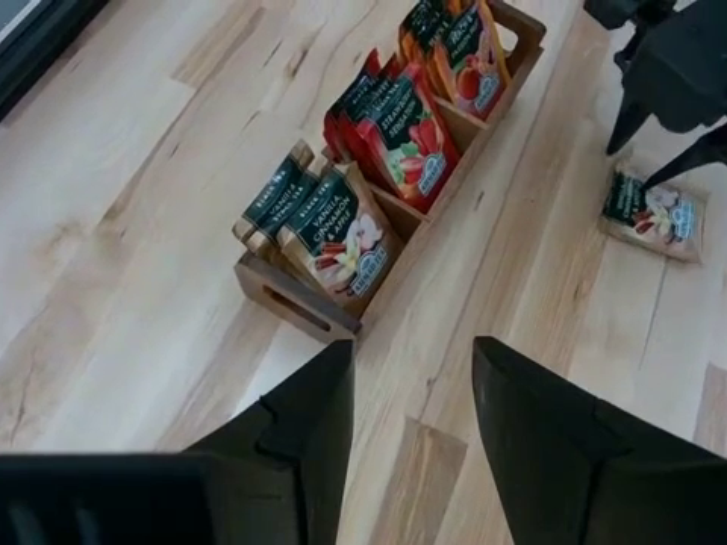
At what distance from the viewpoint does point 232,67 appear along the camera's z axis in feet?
1.176

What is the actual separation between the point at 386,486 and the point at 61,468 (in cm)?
26.2

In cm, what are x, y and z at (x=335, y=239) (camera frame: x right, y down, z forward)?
(-1.5, -1.7, 26.0)

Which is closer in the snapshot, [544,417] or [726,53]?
[544,417]

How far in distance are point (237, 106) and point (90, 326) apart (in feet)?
0.573

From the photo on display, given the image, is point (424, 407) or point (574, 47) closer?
point (424, 407)

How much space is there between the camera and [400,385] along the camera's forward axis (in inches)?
11.53

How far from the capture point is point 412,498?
0.893ft

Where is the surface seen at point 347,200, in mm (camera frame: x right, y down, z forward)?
(-8, -38, 263)

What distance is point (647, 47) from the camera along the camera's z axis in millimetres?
243

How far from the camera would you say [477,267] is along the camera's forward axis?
1.063ft

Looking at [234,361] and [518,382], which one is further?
[234,361]

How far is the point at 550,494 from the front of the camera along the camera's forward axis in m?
0.069

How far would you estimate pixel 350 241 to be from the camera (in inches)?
10.52

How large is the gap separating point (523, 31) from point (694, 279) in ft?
0.683

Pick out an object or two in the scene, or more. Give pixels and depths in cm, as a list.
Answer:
- sachet (656, 214): 34.8 cm

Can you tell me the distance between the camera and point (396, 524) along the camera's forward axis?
267 mm

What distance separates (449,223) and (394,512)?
183mm
